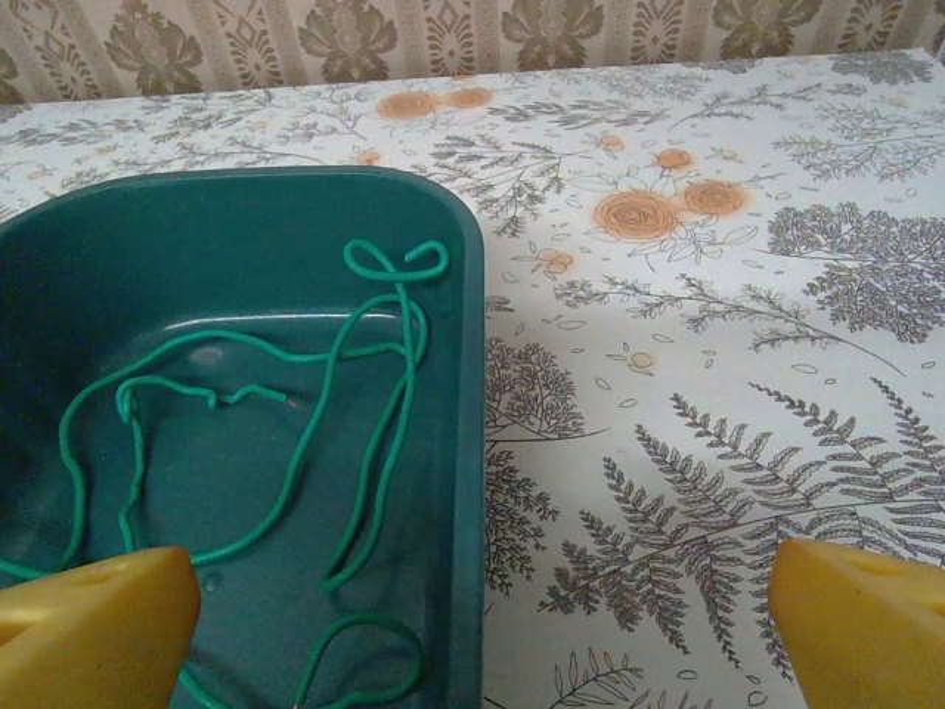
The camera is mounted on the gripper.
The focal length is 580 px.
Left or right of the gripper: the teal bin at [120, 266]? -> Left.
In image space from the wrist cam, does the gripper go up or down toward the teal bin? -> Up.
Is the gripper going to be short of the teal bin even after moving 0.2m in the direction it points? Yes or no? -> No.
